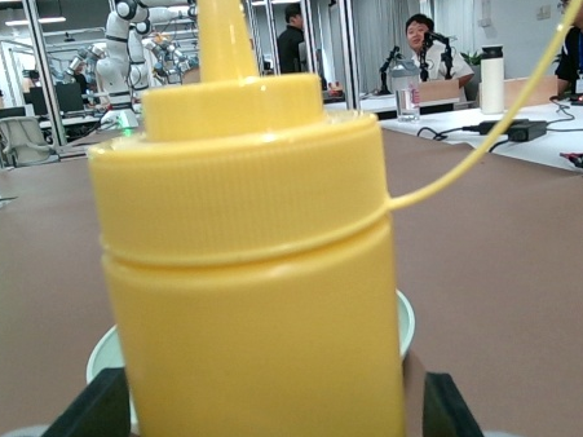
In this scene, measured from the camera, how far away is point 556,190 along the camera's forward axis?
620mm

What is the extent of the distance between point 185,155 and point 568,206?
57.0cm

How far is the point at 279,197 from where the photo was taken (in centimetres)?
9.2

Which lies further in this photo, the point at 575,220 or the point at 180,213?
the point at 575,220

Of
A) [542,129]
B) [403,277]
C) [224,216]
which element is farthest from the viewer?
[542,129]

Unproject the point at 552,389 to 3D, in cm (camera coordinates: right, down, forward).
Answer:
(13.9, 9.1, 26.1)

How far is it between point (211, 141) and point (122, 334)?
48mm

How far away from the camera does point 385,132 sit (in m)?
1.368

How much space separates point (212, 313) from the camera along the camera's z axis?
94 millimetres

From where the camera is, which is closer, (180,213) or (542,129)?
(180,213)

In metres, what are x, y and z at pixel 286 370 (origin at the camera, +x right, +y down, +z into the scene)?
(-0.001, 0.029, 0.098)

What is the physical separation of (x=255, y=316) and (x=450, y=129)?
1.225 m

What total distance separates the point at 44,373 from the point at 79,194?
0.718 m

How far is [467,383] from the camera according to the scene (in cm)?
27.7

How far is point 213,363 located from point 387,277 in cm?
4.1

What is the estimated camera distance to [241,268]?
0.306ft

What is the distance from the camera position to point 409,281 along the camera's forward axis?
0.416 metres

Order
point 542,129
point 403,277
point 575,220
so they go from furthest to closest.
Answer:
point 542,129 > point 575,220 > point 403,277

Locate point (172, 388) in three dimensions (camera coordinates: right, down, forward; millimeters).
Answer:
(-24, 34, 103)

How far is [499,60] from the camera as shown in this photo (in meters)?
1.520

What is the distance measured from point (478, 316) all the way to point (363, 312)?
0.273 metres

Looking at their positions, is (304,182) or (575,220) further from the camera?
(575,220)

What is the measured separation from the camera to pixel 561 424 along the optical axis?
23.5 centimetres
